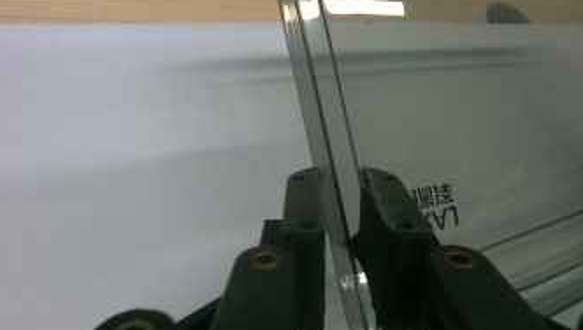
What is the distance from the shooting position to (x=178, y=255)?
127 millimetres

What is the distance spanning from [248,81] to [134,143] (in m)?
0.053

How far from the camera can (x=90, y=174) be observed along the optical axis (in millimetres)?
129

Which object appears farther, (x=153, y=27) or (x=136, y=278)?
(x=153, y=27)

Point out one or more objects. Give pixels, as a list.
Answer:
- clear lid [499,113]

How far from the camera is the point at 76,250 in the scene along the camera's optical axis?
11.9 cm

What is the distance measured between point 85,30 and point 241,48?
0.199 feet

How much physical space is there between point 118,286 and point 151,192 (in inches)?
1.27

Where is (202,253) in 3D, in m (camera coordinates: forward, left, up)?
(0.130, 0.030, -0.030)

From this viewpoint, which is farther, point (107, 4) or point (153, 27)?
point (107, 4)

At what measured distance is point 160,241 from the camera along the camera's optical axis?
0.418 ft

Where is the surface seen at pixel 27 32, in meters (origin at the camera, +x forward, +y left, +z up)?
(0.143, 0.096, 0.048)

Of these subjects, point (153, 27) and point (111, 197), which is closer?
point (111, 197)

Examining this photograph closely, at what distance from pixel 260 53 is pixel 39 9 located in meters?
0.097

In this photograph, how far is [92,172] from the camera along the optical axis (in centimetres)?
13.0

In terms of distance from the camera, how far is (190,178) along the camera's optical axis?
0.456 ft

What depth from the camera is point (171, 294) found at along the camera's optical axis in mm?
122

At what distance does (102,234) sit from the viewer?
12.3 centimetres
